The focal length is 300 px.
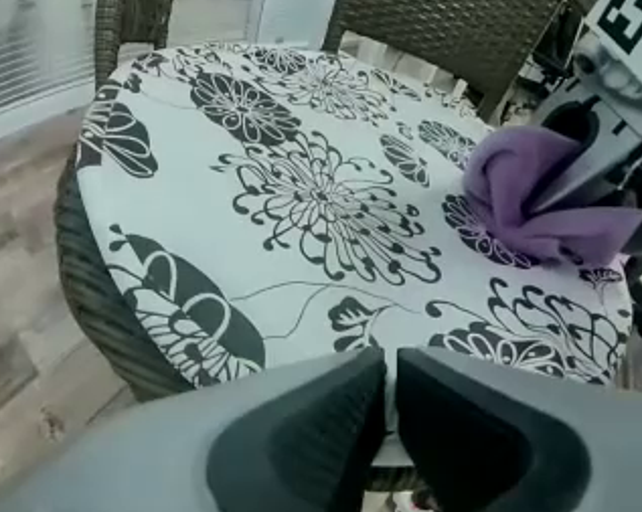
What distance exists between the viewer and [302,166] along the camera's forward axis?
184 mm

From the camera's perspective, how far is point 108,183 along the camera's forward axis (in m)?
0.117

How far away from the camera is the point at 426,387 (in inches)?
3.54

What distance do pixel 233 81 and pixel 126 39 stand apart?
0.089 metres

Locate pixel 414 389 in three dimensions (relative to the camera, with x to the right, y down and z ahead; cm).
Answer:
(2.9, 4.6, 9.7)

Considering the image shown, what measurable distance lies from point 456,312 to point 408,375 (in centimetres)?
4.8

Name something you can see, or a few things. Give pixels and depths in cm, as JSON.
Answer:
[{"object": "cloth", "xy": [505, 185], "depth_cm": 16.9}]

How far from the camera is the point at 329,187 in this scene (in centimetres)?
17.9

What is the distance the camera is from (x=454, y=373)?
8.4 cm

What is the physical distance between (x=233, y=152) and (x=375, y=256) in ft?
0.328

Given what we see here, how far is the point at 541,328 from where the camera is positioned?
132 millimetres

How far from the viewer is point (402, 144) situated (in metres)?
0.242

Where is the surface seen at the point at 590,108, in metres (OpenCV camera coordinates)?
(0.188, -0.100, 0.146)

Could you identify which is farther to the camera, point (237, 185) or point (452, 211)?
point (452, 211)

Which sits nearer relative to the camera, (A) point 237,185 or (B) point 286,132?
(A) point 237,185

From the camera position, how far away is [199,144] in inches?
6.36

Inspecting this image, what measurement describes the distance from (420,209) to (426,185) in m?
0.035
